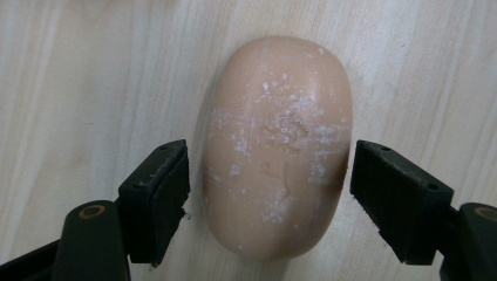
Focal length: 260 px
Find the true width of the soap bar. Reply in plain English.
Just about 4.7 centimeters.
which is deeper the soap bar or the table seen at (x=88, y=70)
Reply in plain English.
The table, it's more distant.
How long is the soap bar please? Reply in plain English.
8.2 centimeters end to end.
